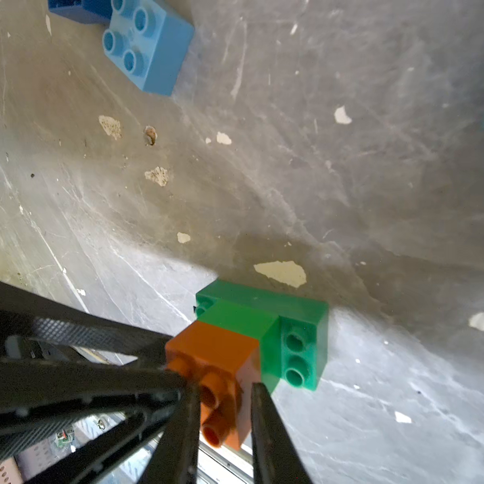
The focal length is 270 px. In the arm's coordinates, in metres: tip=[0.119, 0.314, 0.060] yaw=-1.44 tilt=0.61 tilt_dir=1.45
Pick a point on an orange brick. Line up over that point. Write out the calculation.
Orange brick: at (214, 348)
Spot straight below the gripper: (222, 398)
Error right in the image ≈ -0.007 m
Error up in the image ≈ 0.013 m
Image right, in the arm's axes = (cos(yaw), sin(yaw)) = (cos(-1.44), sin(-1.44)) = (0.130, -0.991)
Image up, in the arm's axes = (-sin(yaw), cos(yaw)) = (0.991, 0.130)
Move = error right × image right + error up × image up = -0.007 × (0.130, -0.991) + 0.013 × (0.991, 0.130) = (0.012, 0.009) m
Target = tip + move = (0.119, 0.314) + (0.012, 0.009) = (0.131, 0.323) m
Length of the move = √(0.012² + 0.009²) = 0.015 m
Already lined up (within 0.02 m)? 0.015 < 0.02, so yes
